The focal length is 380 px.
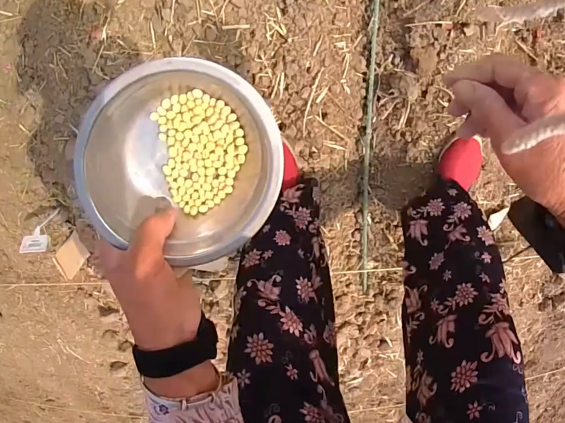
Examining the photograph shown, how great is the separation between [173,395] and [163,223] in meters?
0.124

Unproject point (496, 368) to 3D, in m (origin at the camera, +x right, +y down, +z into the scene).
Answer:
(0.250, 0.192, 0.370)

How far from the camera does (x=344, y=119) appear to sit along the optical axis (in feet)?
2.570

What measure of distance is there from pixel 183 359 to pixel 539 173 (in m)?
0.282

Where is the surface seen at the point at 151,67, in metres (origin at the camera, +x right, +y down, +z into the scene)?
(-0.085, -0.086, 0.208)

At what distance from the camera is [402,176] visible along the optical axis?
819 millimetres

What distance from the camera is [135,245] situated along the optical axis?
24.9cm

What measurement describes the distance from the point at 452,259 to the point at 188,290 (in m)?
0.456

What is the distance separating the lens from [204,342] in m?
0.287

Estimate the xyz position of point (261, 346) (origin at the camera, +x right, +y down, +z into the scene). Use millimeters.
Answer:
(-34, 170, 462)

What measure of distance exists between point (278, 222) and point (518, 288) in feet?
2.943

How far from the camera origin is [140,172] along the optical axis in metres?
0.285

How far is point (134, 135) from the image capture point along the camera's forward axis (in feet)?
0.877

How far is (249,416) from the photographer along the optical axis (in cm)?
40.8

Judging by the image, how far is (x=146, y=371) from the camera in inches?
9.93

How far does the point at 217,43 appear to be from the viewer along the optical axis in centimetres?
67.7
